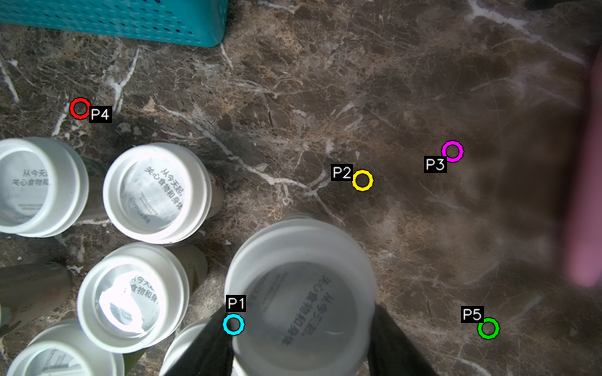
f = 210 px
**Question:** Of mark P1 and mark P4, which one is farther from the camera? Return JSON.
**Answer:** {"result": "mark P4"}

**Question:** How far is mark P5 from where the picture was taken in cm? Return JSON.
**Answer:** {"result_cm": 21.7}

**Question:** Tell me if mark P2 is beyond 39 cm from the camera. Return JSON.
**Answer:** {"result": false}

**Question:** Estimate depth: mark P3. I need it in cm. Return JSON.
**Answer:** {"result_cm": 22.3}

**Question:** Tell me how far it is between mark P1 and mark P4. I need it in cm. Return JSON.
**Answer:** {"result_cm": 28.9}

